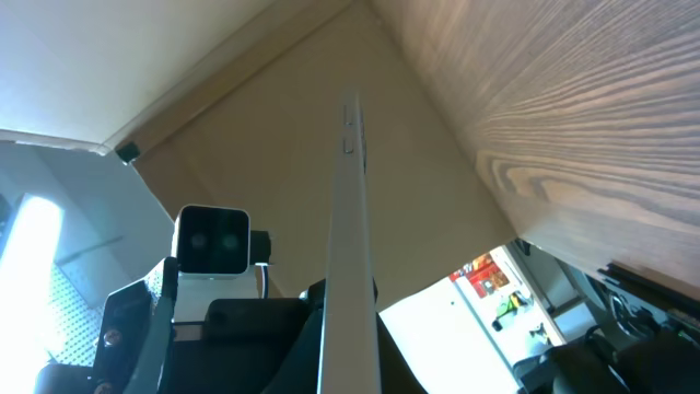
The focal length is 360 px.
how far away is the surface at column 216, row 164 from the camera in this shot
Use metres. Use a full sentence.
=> Measured from the camera, the surface at column 216, row 164 is 0.93 meters away.
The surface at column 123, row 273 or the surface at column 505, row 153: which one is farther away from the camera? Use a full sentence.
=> In this photo, of the surface at column 123, row 273 and the surface at column 505, row 153, the more distant one is the surface at column 123, row 273.
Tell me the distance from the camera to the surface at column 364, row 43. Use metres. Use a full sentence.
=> Along the camera's viewing axis, the surface at column 364, row 43 is 0.84 meters out.
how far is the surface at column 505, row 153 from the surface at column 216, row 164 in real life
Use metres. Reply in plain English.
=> Straight-line distance, the surface at column 216, row 164 to the surface at column 505, row 153: 0.70 meters.
